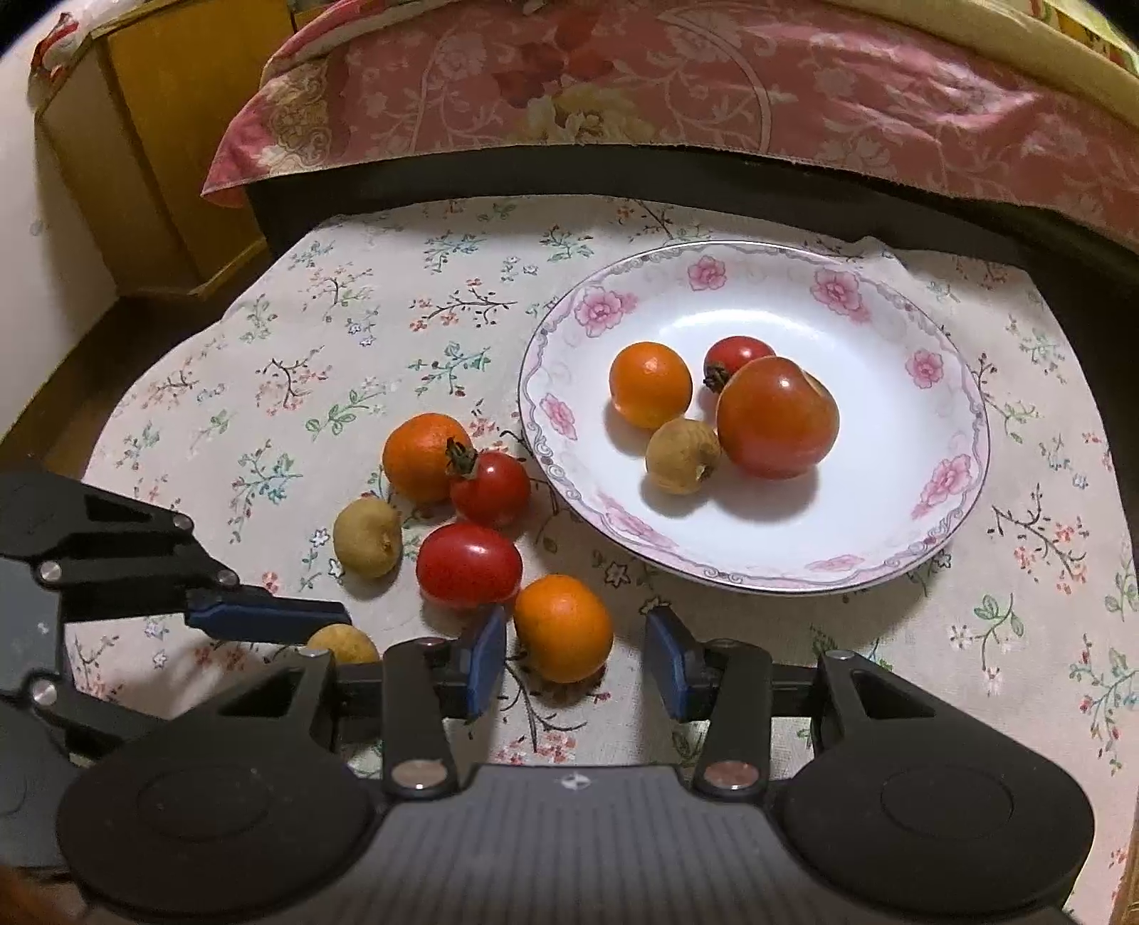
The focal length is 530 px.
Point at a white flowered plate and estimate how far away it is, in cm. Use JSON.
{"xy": [926, 499], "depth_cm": 15.5}
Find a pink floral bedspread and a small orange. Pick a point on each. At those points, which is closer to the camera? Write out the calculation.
Pink floral bedspread: at (712, 86), depth ≈ 23.4 cm
Small orange: at (563, 628), depth ≈ 14.1 cm
Compare the depths: 14.1 < 23.4
Answer: small orange
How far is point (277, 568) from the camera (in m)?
0.196
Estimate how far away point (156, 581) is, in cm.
12.0
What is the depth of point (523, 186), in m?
0.332
